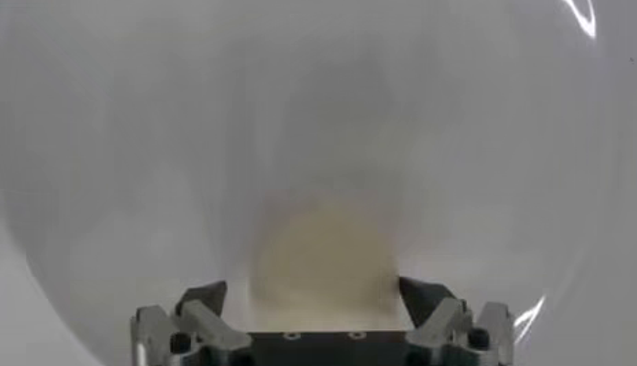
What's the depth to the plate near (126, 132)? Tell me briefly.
20.3 centimetres, roughly.
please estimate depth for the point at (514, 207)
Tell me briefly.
Roughly 26.8 centimetres from the viewpoint.
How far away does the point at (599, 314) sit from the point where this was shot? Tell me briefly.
About 30.5 centimetres.
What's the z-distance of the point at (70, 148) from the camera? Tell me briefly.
19.3 centimetres.
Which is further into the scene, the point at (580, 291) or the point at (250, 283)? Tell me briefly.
The point at (580, 291) is further away.
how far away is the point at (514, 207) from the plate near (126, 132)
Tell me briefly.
About 21.5 centimetres, straight-line.
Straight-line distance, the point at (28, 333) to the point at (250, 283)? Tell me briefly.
Best guess: 10.9 centimetres.
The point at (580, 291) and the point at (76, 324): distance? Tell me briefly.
~29.2 centimetres
